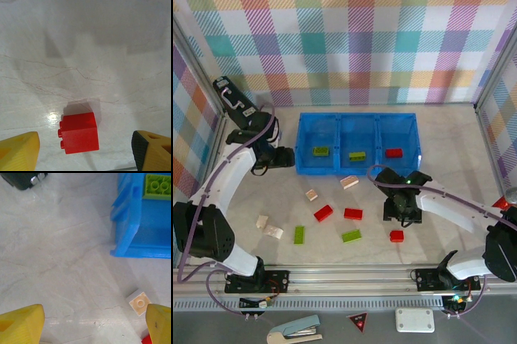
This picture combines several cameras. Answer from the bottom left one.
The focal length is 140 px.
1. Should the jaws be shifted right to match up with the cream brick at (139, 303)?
yes
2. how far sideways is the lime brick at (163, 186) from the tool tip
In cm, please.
11.4 cm right to line up with the lime brick at (163, 186).
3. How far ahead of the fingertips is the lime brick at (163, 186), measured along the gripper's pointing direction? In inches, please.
Something like 7.4 in.
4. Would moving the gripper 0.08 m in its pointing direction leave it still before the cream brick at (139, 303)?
yes
